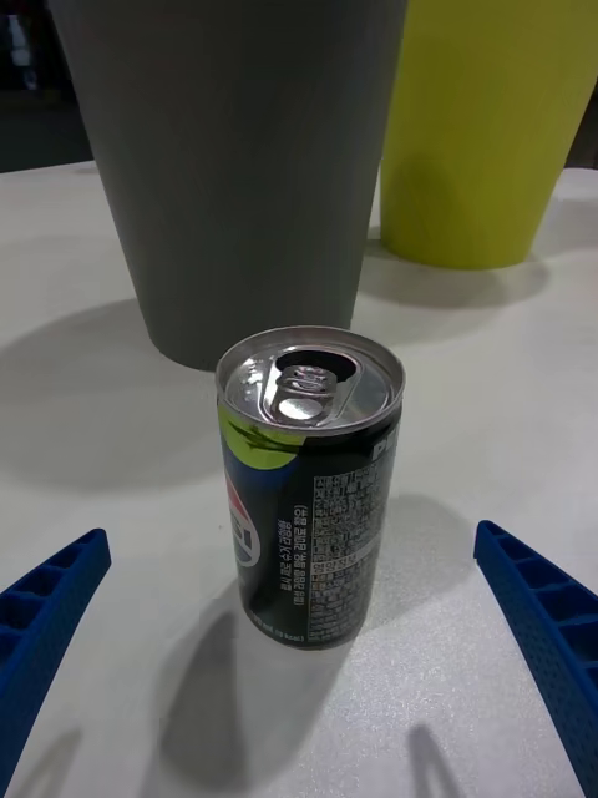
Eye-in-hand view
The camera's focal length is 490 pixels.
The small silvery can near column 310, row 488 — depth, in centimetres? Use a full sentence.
The camera is separated from the small silvery can near column 310, row 488 by 12.7 centimetres.

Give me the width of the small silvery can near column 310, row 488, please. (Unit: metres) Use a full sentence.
Width-wise, the small silvery can near column 310, row 488 comes in at 0.049 metres.

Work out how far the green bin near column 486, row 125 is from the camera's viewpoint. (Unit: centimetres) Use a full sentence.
The green bin near column 486, row 125 has a depth from the camera of 38.8 centimetres.

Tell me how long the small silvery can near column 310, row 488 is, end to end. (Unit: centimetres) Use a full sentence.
At full length, the small silvery can near column 310, row 488 measures close to 11.4 centimetres.

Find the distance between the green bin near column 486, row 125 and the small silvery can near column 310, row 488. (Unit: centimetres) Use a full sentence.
The green bin near column 486, row 125 and the small silvery can near column 310, row 488 are 38.6 centimetres apart.

